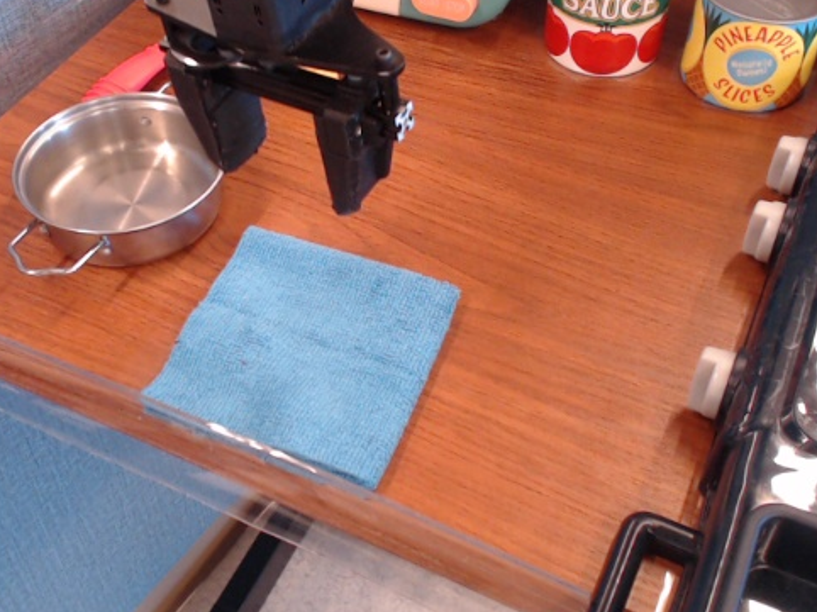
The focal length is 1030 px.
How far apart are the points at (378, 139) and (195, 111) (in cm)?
7.1
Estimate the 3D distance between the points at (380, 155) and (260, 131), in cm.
5.8
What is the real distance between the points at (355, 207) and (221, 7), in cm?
8.1
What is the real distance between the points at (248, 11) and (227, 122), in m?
0.068
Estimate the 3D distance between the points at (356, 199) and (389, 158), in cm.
2.1
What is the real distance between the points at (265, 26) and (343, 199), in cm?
6.8
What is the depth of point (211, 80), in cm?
35.9
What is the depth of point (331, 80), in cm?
34.2
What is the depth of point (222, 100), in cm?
37.6
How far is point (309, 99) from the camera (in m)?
0.341
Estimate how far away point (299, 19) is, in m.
0.326
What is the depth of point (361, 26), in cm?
33.0
